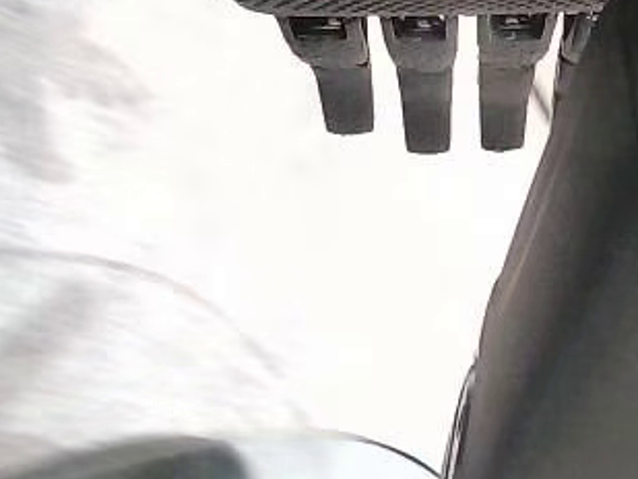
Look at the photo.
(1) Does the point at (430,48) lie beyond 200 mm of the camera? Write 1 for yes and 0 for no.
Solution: 0
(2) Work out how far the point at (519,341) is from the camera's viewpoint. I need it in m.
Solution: 0.068 m
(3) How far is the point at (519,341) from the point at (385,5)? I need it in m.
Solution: 0.066 m
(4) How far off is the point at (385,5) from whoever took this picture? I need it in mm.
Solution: 107 mm
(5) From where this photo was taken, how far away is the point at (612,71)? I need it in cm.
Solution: 5.2 cm
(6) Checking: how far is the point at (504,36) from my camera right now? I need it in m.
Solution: 0.127 m
